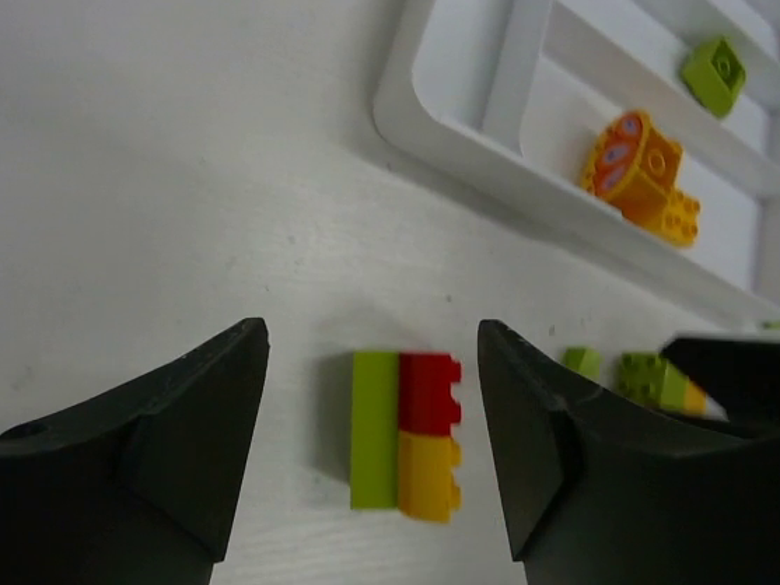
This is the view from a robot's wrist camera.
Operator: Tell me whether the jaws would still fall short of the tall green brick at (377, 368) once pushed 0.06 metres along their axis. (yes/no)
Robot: no
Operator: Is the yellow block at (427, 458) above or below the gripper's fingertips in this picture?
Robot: below
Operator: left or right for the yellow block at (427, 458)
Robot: right
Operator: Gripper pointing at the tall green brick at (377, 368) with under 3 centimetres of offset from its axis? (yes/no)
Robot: no
